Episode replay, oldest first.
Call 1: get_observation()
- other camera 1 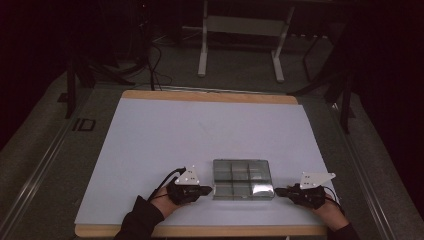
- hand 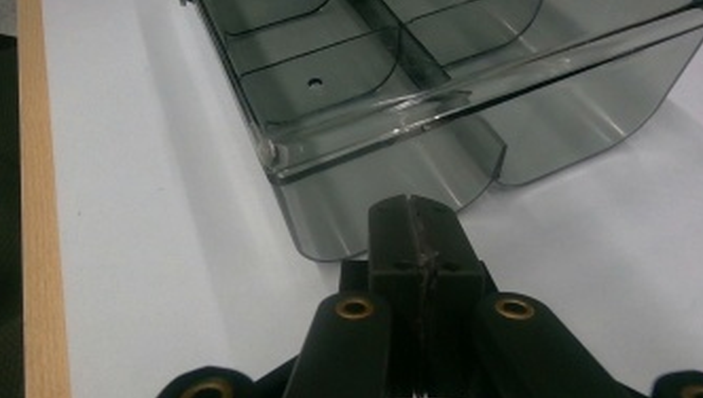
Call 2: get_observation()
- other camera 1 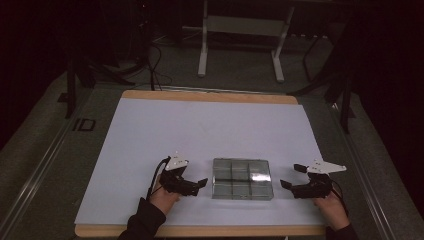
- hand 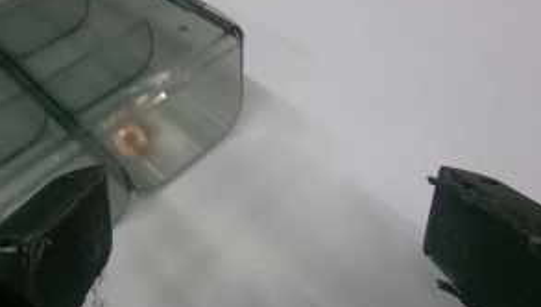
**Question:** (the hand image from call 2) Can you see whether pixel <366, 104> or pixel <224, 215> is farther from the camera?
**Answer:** pixel <366, 104>

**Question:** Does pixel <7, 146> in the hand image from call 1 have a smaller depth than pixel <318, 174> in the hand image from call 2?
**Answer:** Nope.

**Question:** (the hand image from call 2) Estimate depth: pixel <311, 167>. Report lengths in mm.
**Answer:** 169

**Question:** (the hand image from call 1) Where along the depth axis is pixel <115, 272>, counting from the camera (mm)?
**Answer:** 139

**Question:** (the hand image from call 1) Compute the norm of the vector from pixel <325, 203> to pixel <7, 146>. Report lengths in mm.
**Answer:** 239

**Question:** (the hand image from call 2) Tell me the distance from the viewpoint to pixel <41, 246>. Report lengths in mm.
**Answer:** 61

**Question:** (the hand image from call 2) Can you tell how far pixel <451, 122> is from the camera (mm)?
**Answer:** 189

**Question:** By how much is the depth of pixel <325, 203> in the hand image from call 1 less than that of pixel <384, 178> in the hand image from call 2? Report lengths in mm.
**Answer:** 61

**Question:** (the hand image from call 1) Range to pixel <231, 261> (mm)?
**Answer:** 138

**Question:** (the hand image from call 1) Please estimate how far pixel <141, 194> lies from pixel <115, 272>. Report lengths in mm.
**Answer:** 30

